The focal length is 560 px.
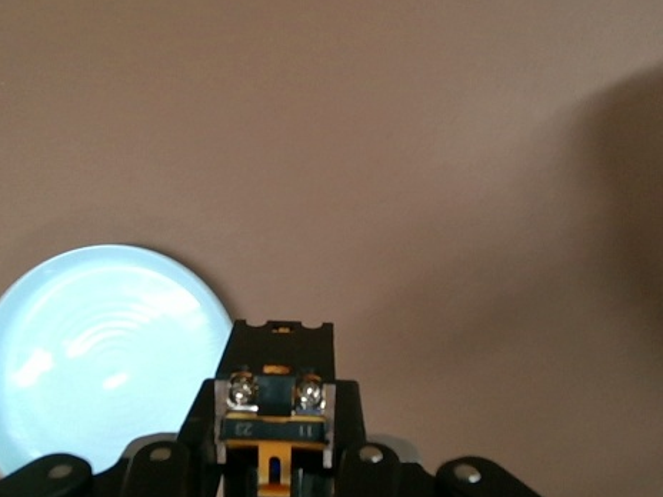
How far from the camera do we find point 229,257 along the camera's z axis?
0.397 m

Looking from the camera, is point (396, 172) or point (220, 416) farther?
point (396, 172)

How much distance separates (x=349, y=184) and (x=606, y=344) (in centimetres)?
21.8

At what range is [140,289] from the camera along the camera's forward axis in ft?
1.263

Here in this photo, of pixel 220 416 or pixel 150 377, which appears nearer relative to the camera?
pixel 220 416

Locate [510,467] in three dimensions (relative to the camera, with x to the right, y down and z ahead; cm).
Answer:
(12.6, 15.4, 39.9)

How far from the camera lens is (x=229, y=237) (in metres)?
0.398

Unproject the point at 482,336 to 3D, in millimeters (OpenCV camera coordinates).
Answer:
(107, 62, 403)

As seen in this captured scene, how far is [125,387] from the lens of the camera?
0.383 m

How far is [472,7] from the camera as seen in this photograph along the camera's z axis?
0.414m

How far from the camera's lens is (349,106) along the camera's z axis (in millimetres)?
406

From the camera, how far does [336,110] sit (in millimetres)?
406

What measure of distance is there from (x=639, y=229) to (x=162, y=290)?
0.348 metres

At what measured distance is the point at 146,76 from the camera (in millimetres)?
401

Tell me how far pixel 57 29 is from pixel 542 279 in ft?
1.326

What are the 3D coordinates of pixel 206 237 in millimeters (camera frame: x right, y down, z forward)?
(-90, -8, 397)

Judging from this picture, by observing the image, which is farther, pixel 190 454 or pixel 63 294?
pixel 63 294

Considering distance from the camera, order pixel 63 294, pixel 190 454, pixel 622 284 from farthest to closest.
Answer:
1. pixel 622 284
2. pixel 63 294
3. pixel 190 454

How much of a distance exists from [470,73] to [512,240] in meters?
0.128

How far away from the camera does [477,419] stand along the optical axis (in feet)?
1.311

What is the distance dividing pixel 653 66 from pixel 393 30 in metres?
0.199

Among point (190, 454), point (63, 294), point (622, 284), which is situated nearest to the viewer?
point (190, 454)

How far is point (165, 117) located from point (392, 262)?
0.197m
